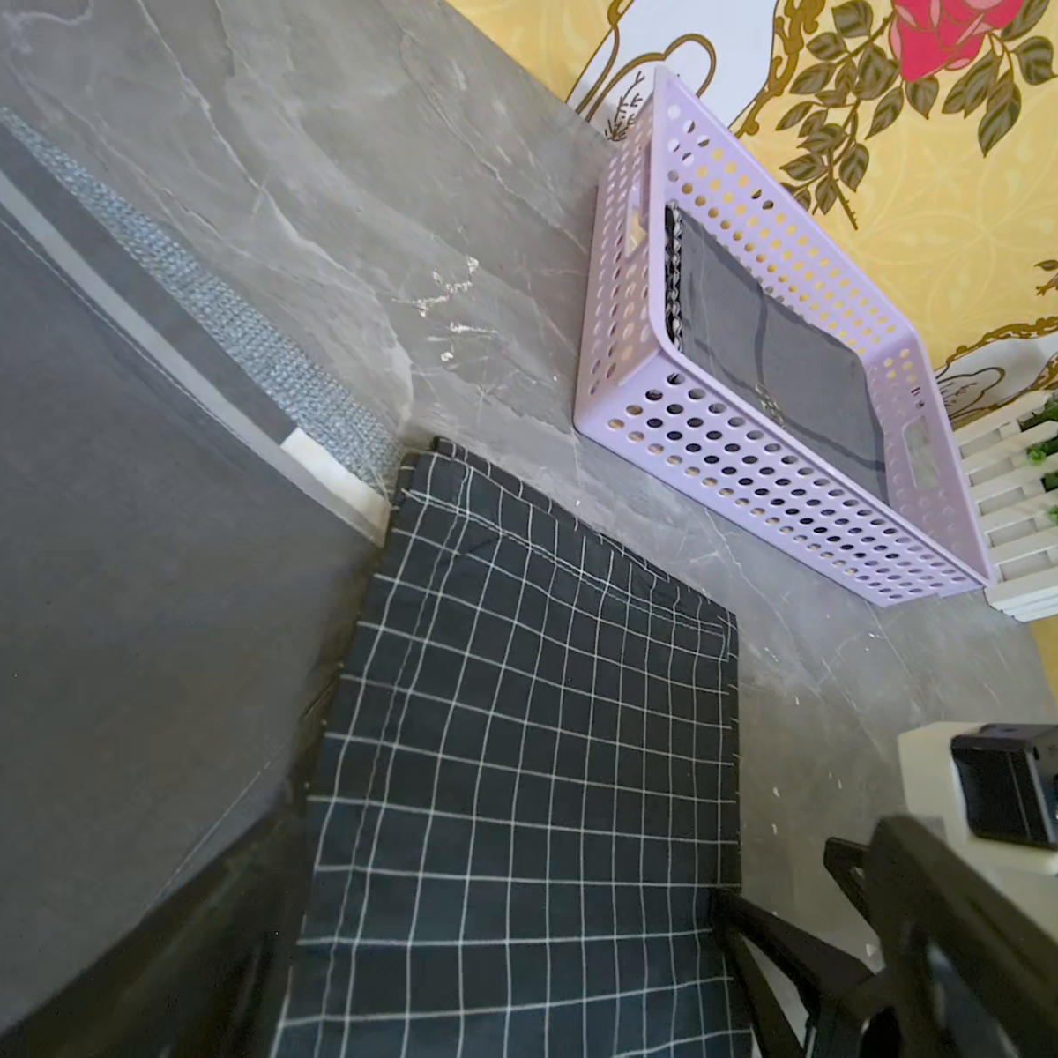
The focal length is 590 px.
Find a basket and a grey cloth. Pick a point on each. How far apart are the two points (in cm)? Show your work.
Basket: pixel (905, 548), depth ≈ 39.3 cm
Grey cloth: pixel (735, 332), depth ≈ 42.0 cm
Gap across the image ≈ 17.7 cm
Depth gap = 42.0 - 39.3 = 2.7 cm
Distance = sqrt(gap across the image^2 + depth gap^2) = sqrt(17.7^2 + 2.7^2) = 17.9 cm
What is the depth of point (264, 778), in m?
0.183
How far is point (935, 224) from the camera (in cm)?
59.3
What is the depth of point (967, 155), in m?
0.536
